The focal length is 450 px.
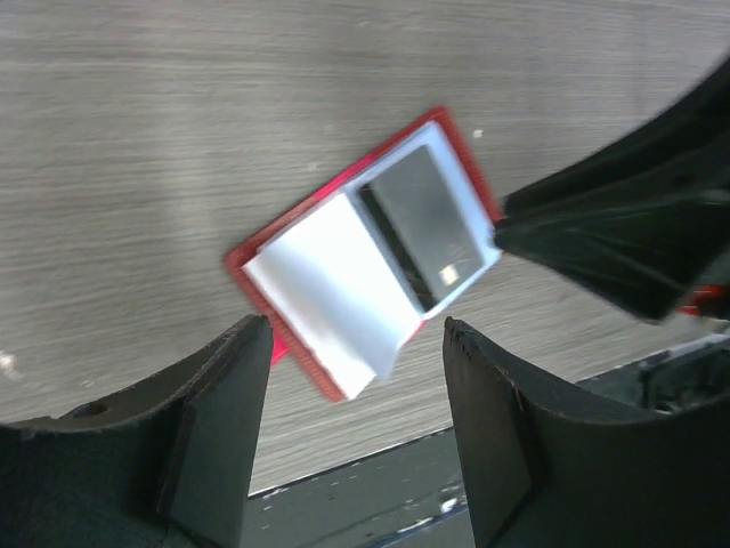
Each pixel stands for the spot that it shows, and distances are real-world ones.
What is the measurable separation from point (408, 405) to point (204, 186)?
176 mm

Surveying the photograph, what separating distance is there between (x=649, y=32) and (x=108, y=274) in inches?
16.26

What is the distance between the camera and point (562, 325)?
335 mm

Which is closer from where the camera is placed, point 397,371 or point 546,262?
point 546,262

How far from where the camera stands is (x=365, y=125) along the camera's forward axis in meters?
0.252

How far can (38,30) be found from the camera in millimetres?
185

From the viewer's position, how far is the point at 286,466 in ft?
0.823

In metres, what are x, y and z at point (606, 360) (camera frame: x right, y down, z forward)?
(0.194, 0.068, 0.360)

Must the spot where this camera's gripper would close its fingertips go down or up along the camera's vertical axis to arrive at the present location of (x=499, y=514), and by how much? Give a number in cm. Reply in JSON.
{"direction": "down", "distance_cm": 3.0}

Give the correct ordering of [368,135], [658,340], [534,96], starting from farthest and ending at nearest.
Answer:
1. [658,340]
2. [534,96]
3. [368,135]

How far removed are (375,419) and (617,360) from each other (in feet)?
0.731

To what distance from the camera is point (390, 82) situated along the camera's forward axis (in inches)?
10.06

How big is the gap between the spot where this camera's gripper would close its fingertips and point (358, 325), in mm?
107

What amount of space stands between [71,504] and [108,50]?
0.678 feet

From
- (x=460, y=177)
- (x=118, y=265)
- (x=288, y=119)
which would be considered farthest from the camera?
(x=460, y=177)

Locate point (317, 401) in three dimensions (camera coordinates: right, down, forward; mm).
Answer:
(-28, 71, 255)

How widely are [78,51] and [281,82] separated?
8.9 centimetres

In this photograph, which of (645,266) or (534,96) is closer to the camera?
(645,266)

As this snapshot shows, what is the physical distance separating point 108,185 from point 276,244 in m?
0.081

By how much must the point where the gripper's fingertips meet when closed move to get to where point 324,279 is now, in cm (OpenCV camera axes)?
(-1.9, -1.7, 9.5)

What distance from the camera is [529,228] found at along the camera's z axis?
0.197m

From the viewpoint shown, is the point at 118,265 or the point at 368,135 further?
the point at 368,135

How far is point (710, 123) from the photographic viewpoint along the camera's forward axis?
156mm

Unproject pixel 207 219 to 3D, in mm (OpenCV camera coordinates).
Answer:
(-79, -28, 220)

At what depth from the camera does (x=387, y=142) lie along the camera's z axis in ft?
0.846

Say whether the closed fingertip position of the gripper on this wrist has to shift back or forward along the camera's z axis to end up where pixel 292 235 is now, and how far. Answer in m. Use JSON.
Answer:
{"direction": "forward", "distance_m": 0.086}

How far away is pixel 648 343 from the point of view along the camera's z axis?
0.382 metres
